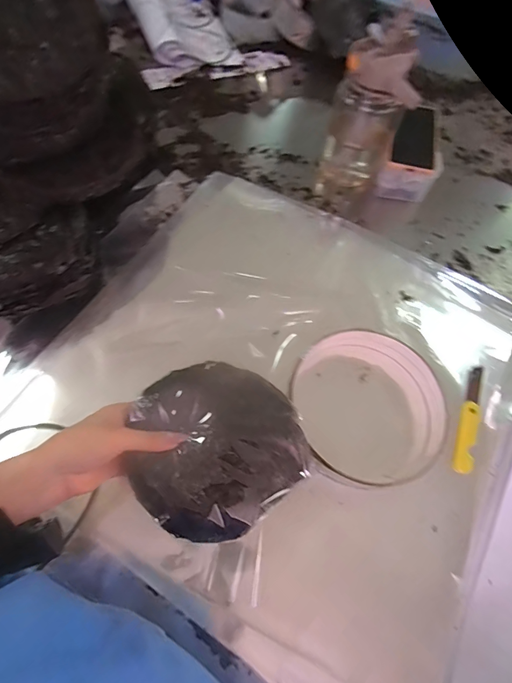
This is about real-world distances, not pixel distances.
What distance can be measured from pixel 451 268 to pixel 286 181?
31.3 cm

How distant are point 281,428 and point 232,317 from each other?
18.6 centimetres

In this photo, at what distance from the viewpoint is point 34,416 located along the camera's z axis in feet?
1.483

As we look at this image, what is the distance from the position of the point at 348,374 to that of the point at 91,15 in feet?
1.672

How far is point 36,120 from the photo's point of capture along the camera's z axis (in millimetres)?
412

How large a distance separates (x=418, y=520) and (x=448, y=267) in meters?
0.388

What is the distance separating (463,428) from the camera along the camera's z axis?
18.73 inches

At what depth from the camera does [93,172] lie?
18.35 inches

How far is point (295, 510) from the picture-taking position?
0.430 meters

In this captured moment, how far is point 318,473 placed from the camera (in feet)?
1.425

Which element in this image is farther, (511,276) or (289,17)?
(289,17)

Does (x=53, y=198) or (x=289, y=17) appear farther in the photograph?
(x=289, y=17)

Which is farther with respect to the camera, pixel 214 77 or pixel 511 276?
pixel 214 77

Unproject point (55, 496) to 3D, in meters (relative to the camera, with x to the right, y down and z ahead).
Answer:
(-0.175, 0.135, 0.330)

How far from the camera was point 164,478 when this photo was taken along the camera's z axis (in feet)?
1.215

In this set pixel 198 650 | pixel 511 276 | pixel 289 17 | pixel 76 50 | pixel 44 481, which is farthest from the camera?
pixel 289 17

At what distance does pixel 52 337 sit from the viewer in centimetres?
49.8

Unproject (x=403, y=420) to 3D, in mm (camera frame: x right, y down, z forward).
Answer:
(183, 99, 471)

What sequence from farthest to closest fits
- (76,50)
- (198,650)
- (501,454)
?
(501,454) > (76,50) > (198,650)

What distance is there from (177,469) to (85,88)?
0.417 m

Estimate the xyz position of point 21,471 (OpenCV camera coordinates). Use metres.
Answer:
(-0.195, 0.109, 0.315)

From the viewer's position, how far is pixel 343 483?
1.418 ft

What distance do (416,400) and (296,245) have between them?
0.281 meters
